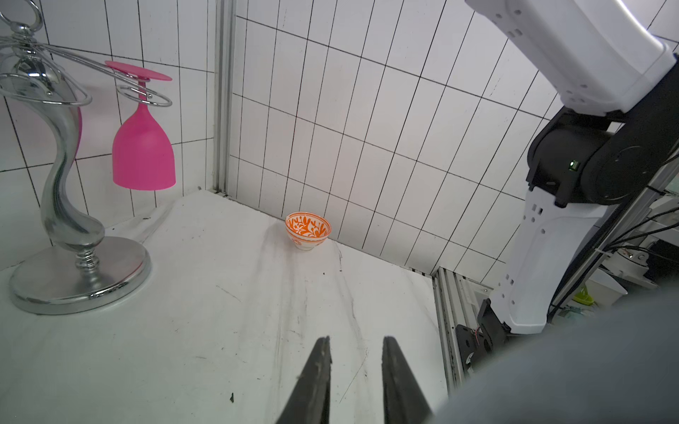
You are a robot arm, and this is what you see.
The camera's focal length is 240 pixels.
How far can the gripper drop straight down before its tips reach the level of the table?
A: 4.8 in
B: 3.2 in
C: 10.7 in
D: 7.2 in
C
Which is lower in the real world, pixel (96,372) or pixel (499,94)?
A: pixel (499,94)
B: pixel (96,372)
B
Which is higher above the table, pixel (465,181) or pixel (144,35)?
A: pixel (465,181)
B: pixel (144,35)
B
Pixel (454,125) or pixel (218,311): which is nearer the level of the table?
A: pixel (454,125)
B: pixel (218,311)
B
